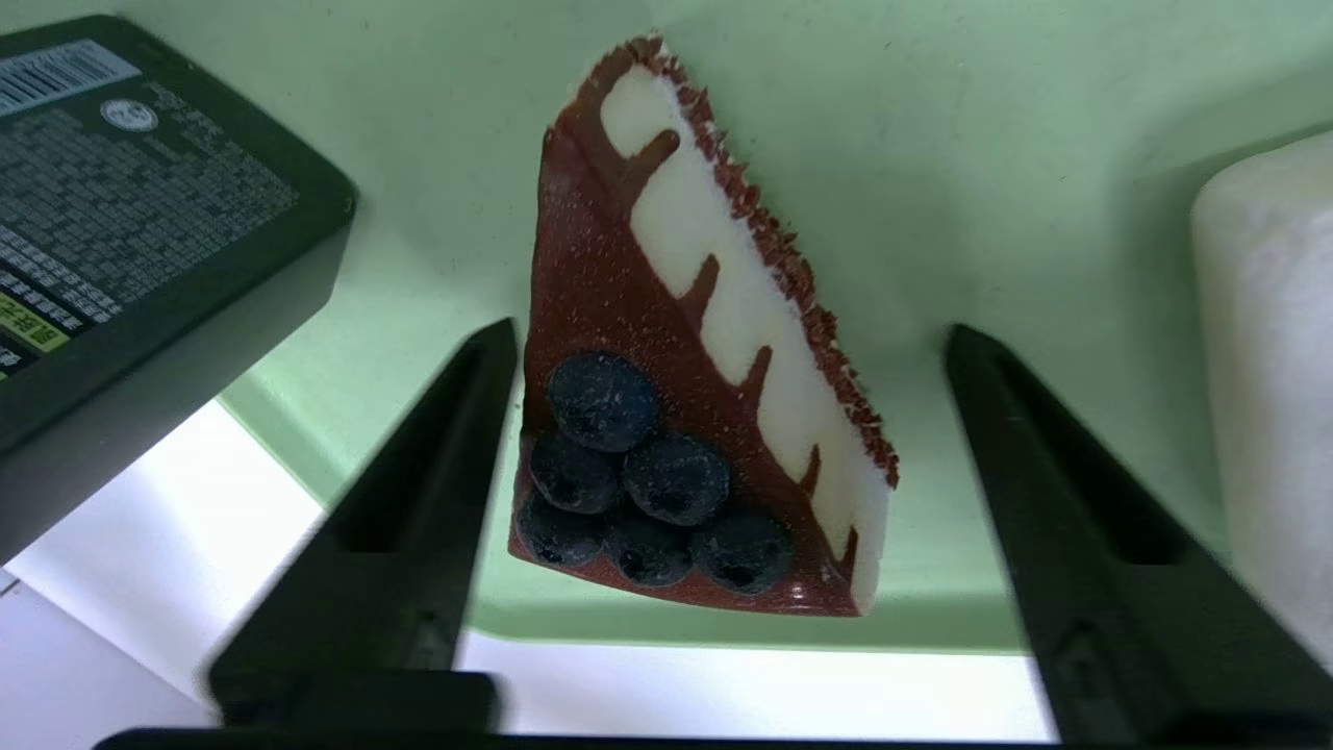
How far away from the viewer does the cake at (667,344) sit? Reply in plain English. -> Roughly 8.9 centimetres from the viewpoint.
How far away from the viewer does the blueberries at (677,479) sit? Reply in plain English. -> Roughly 9.6 centimetres from the viewpoint.
Find the true width of the blueberries at (677,479). Reply in plain English. -> It's about 1.5 centimetres across.
